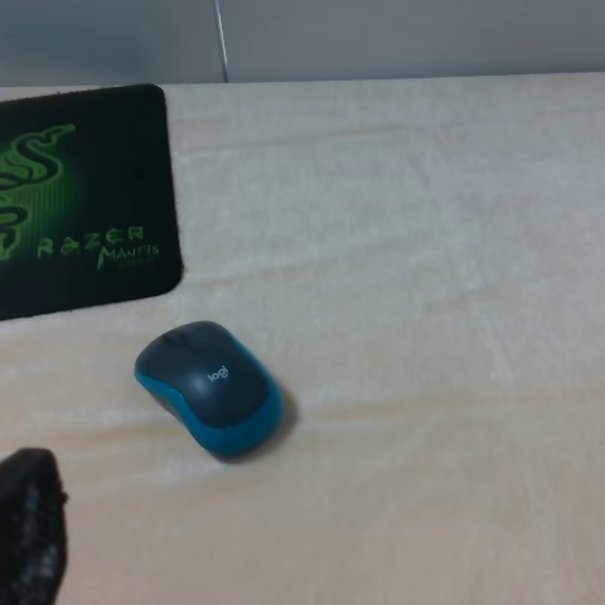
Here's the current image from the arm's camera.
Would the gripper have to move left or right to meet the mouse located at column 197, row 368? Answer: left
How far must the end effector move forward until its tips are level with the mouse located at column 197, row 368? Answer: roughly 261 millimetres
